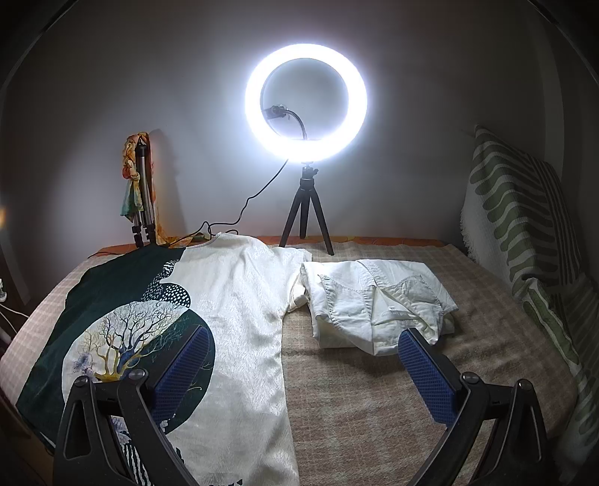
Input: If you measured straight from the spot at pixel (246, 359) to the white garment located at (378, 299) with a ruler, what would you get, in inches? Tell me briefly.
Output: Close to 8.3 inches.
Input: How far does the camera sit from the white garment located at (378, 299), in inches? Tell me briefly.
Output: Close to 13.2 inches.
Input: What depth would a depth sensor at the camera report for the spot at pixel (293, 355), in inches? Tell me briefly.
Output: Around 11.0 inches.
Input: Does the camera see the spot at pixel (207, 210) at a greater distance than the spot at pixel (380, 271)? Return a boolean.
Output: True
